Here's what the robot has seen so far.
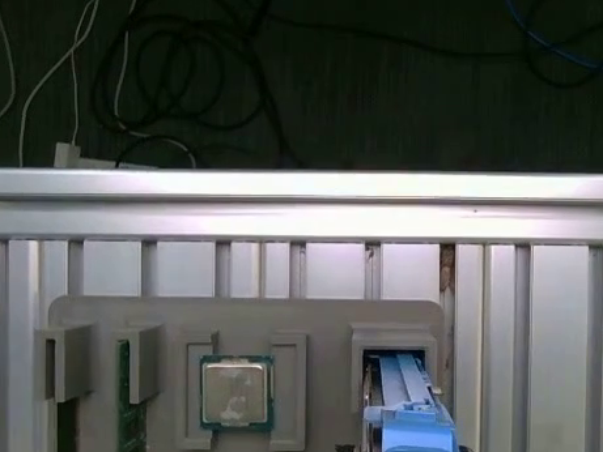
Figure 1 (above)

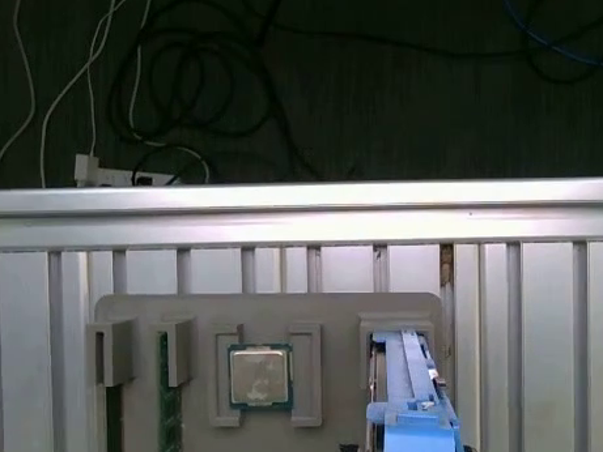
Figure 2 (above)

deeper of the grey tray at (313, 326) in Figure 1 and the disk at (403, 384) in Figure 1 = The grey tray.
